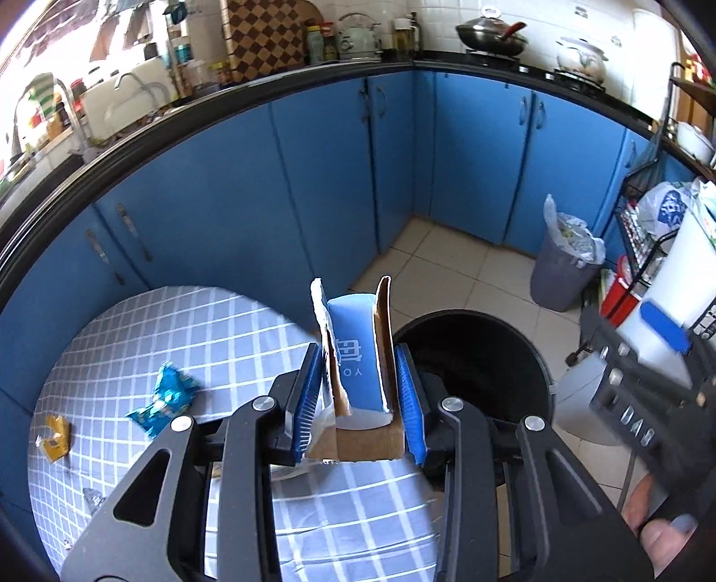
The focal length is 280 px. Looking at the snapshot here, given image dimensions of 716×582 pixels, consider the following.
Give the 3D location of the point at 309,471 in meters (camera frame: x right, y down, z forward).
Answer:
(-0.034, 0.133, 0.167)

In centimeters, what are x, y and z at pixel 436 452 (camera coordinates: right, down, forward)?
(2.1, 4.2, 6.0)

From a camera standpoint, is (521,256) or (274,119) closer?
(274,119)

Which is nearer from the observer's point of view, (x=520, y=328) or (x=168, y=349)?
(x=168, y=349)

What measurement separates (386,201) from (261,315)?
34.08 inches

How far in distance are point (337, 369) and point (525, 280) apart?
1.19 m

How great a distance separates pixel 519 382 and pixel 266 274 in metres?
0.57

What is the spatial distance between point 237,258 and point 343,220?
38.8 cm

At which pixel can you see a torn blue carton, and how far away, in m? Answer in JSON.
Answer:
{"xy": [356, 354], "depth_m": 0.107}

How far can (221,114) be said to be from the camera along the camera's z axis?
37.4 centimetres

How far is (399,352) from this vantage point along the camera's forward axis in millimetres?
109

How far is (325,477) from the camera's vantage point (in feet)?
0.54

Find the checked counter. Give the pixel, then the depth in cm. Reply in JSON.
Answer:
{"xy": [134, 323], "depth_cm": 27.1}

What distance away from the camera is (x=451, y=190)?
3.679 ft

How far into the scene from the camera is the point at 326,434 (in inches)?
3.67

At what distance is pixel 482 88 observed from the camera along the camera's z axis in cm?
71.7

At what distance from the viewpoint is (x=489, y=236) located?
3.784ft

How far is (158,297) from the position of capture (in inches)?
11.70

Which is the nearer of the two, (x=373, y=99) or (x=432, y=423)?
(x=432, y=423)
